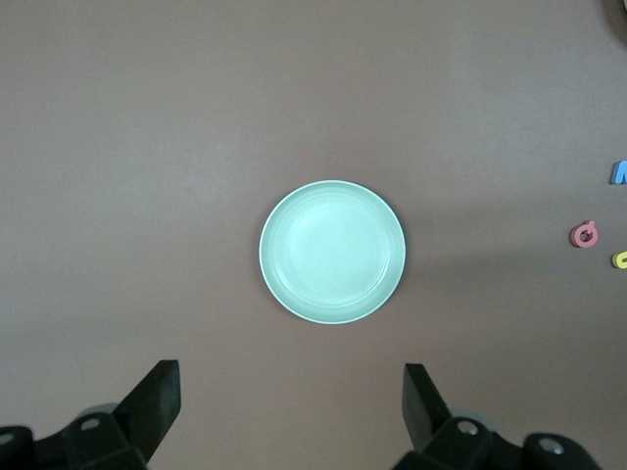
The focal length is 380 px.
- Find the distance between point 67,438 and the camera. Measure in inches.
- ~3.9 in
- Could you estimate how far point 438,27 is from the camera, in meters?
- ~0.508 m
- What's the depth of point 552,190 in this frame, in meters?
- ~0.533 m
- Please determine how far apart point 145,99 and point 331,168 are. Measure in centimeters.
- ~27.5 cm
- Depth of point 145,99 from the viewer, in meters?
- ~0.521 m
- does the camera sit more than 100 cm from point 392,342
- no
